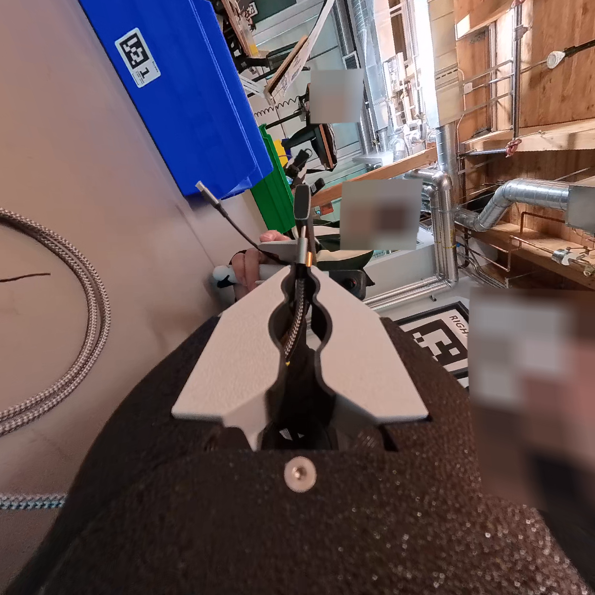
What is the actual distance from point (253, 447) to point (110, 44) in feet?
1.31

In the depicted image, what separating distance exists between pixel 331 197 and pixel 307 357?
3818 mm

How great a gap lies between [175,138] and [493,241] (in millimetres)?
4004

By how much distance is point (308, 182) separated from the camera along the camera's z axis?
4.48 meters

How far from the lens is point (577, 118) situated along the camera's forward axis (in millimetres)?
2385

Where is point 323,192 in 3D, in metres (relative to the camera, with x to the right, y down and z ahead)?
(0.397, -1.570, 3.857)

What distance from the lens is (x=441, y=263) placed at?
4002mm

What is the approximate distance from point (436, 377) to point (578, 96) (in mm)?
3848

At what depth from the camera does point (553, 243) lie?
9.135 ft

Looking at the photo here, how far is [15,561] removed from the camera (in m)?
0.10

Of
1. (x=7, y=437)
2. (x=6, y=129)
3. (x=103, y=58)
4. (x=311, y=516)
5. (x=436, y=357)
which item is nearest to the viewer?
(x=311, y=516)

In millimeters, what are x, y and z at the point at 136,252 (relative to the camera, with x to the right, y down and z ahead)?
(-134, -38, 220)

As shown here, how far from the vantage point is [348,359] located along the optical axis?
79 millimetres

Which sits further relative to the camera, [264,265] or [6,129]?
[264,265]

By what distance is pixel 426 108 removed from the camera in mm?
3243

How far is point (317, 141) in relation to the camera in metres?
2.91

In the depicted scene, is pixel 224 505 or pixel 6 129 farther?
pixel 6 129

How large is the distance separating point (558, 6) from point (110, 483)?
13.496ft

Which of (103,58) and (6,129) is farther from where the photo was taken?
(103,58)

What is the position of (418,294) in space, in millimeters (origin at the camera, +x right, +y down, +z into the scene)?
(1890, -60, 4019)

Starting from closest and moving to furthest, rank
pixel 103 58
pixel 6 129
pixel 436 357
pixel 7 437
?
1. pixel 7 437
2. pixel 6 129
3. pixel 103 58
4. pixel 436 357

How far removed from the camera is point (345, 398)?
0.07 meters
